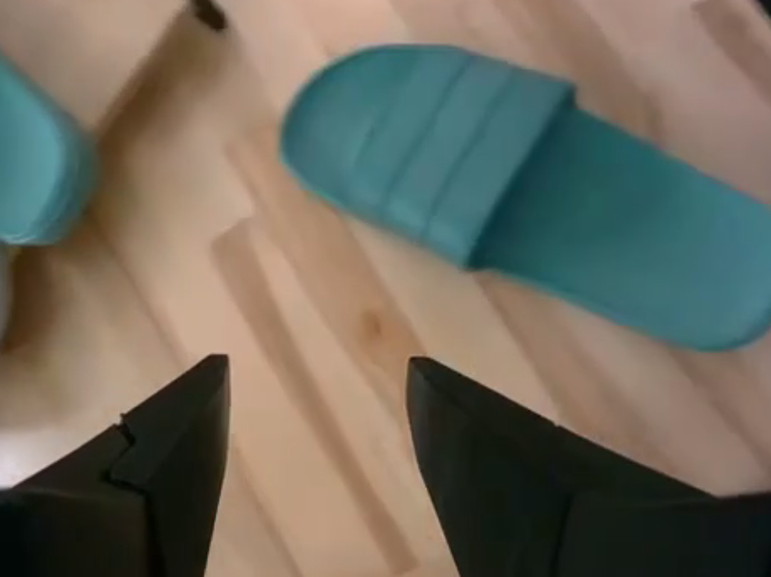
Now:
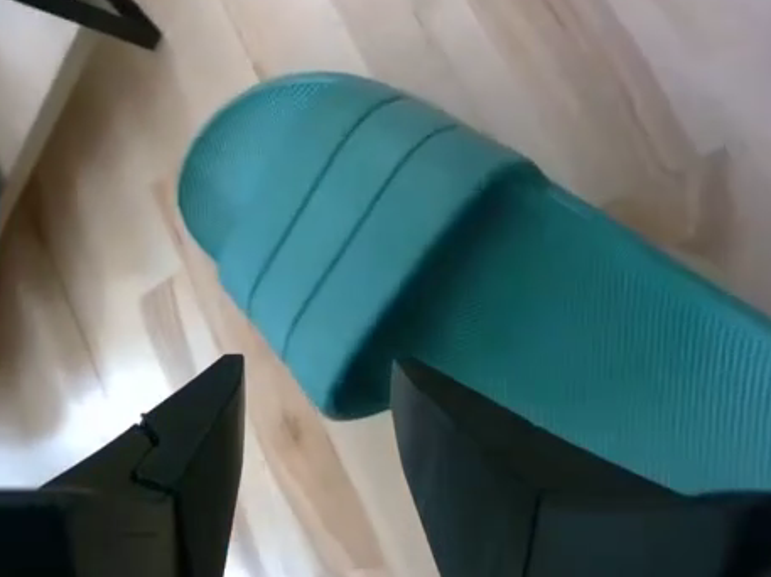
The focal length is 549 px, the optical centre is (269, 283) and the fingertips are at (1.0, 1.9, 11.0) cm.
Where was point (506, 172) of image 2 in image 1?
[568, 97]
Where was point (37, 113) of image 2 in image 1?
[130, 76]
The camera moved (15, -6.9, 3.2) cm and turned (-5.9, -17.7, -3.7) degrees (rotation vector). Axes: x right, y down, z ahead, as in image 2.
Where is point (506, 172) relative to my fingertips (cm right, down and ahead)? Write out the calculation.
Same point in image 1: (568, 97)
Lens distortion: small
Corrected for the turn = (568, 97) rotated by (5.9, 17.7, 3.7) degrees = (887, 0)
Shift in x = 887 - 506 = 381 px
Pixels from centre = 887 - 269 = 618 px
Depth = (focal length * move right - pixels from centre * move ahead) / shift = (549 * 15 - 618 * 3.2) / 381 = (8235 - 1977.6) / 381 = 6257.4 / 381 = 16.4 cm
Right of the camera = (x - centre x) * depth / focal length = (506 - 269) * 16.4 / 549 = 7.1 cm
Down from the camera = (y - centre y) * depth / focal length = (172 - 283) * 16.4 / 549 = -3.3 cm
From the fingertips = (right, down, depth) - fingertips = (7.1, -3.3, 16.4) - (1.0, 1.9, 11.0) = (6.1, -5.2, 5.4) cm
Between the fingers? no
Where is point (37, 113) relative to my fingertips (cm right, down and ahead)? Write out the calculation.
Same point in image 1: (130, 76)
Lens distortion: small
Corrected for the turn = (130, 76) rotated by (5.9, 17.7, 3.7) degrees = (316, 11)
Shift in x = 316 - 37 = 279 px
Pixels from centre = 316 - 269 = 47 px
Depth = (focal length * move right - pixels from centre * move ahead) / shift = (549 * 15 - 47 * 3.2) / 279 = (8235 - 150.4) / 279 = 8084.6 / 279 = 29.0 cm
Right of the camera = (x - centre x) * depth / focal length = (37 - 269) * 29.0 / 549 = -12.3 cm
Down from the camera = (y - centre y) * depth / focal length = (113 - 283) * 29.0 / 549 = -9.0 cm
From the fingertips = (right, down, depth) - fingertips = (-12.3, -9.0, 29.0) - (1.0, 1.9, 11.0) = (-13.3, -10.9, 18.0) cm
Between the fingers? no
